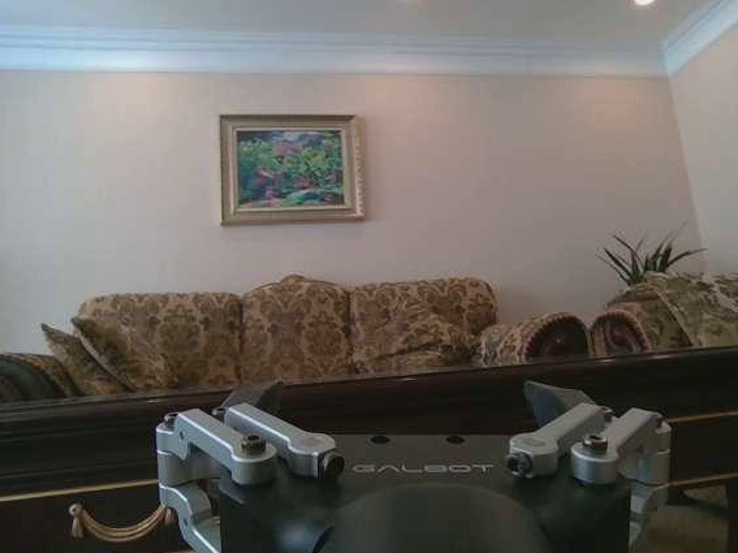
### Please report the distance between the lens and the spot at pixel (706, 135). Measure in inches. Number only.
116.0

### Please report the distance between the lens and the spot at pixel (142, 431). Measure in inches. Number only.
23.6

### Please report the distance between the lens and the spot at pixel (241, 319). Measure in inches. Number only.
92.1

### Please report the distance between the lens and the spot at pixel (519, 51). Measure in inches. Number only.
120.9

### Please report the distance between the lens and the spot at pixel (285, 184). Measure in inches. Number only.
107.8

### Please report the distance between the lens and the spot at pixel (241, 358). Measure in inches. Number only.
89.0

